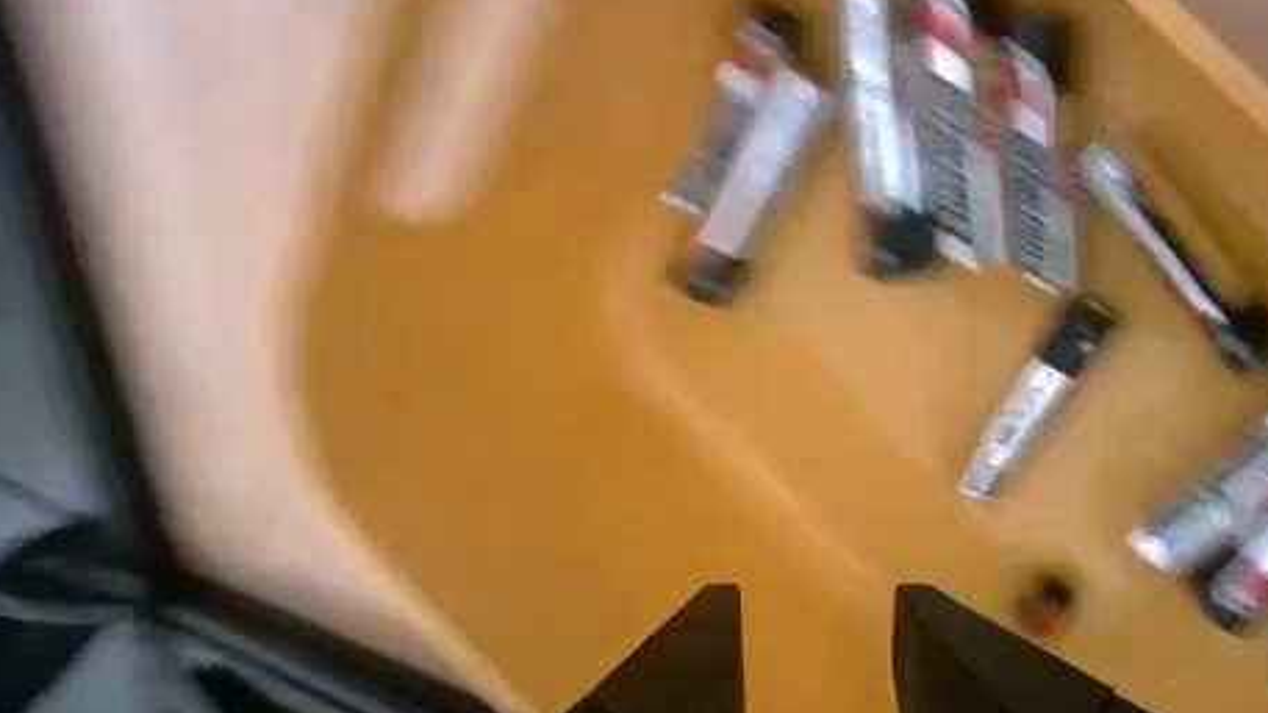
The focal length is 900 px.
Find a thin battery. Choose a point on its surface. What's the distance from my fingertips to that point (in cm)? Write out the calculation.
Where the fingertips would meet: pixel (823, 635), depth: about 11.0 cm
Thin battery: pixel (1044, 387), depth: about 16.1 cm
Forward = object depth - fingertip depth = 16.1 - 11.0 = 5.1 cm
Right of the fingertips: about 4.5 cm
Down from the fingertips: about -3.5 cm
Distance = sqrt(forward^2 + right^2 + down^2) = sqrt(5.1^2 + 4.5^2 + (-3.5)^2) = 7.6 cm
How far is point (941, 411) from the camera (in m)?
0.180
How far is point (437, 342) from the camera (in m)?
0.173
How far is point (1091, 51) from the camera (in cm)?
14.5
